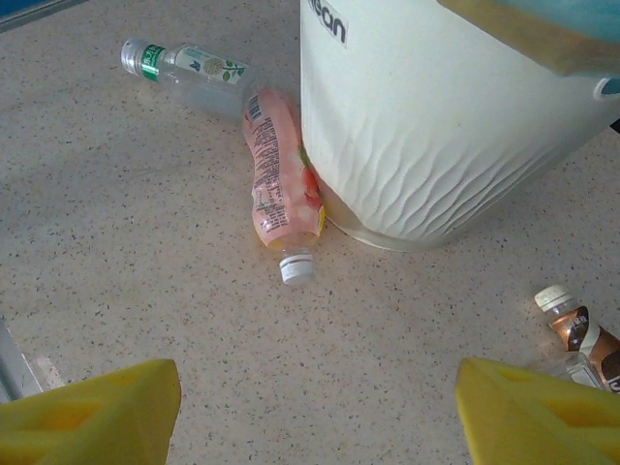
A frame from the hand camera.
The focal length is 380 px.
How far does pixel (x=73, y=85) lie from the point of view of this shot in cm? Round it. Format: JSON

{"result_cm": 46}

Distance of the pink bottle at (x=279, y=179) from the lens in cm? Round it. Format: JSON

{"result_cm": 35}

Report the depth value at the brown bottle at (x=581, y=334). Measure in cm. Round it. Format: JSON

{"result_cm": 35}

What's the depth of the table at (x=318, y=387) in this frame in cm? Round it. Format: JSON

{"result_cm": 34}

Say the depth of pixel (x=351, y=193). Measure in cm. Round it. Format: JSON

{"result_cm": 33}

